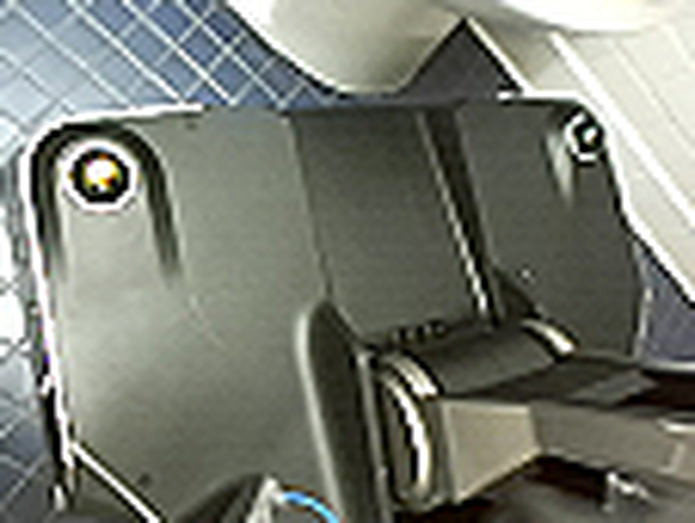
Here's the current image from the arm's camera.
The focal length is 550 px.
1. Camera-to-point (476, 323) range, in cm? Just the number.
60.3
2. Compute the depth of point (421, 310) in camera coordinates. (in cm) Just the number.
57.4
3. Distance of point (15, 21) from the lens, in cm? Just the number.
66.0
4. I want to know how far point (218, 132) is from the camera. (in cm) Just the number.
46.9
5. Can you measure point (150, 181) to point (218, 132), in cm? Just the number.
7.3
